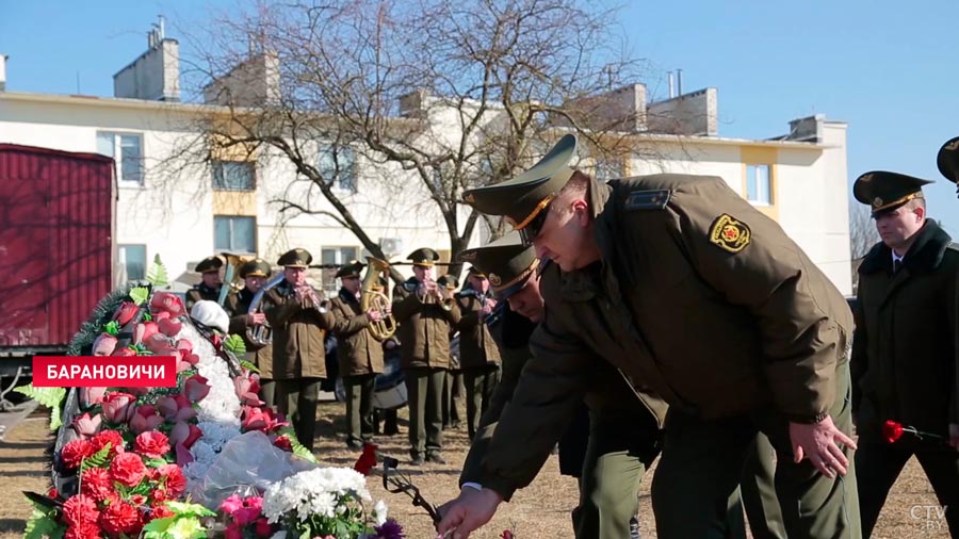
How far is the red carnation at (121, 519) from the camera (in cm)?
431.6
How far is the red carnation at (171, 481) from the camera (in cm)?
453.9
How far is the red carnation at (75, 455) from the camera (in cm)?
465.6
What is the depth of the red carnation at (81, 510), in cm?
436.7
